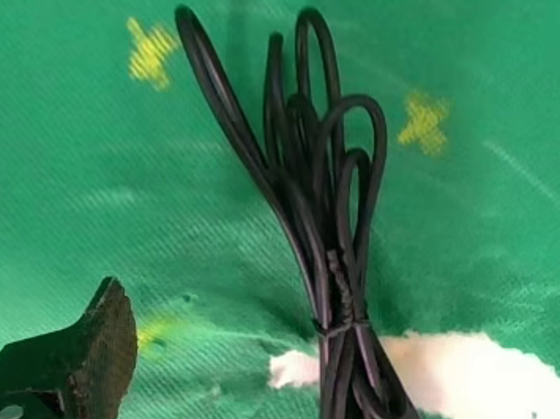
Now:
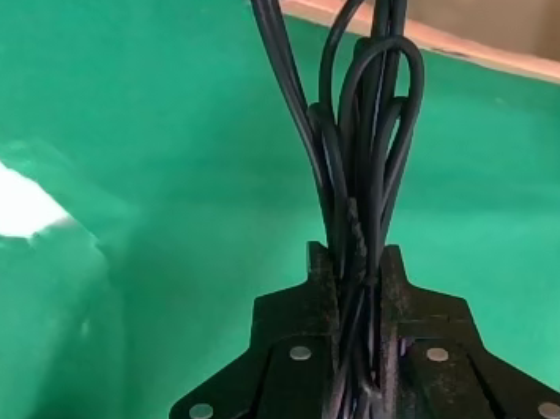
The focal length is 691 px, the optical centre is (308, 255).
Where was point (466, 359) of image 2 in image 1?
on the gripper
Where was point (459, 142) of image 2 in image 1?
out of view
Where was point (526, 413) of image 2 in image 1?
on the gripper
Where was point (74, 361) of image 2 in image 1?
out of view
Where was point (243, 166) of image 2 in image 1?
out of view
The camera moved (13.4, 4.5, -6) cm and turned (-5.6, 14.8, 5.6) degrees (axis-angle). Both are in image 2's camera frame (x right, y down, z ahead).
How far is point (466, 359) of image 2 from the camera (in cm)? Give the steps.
In image 1: it moves with the camera, so can't triangulate
Depth ≈ 11.2 cm
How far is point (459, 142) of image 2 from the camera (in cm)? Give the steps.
In image 1: out of view, so can't triangulate
Depth ≈ 31.9 cm
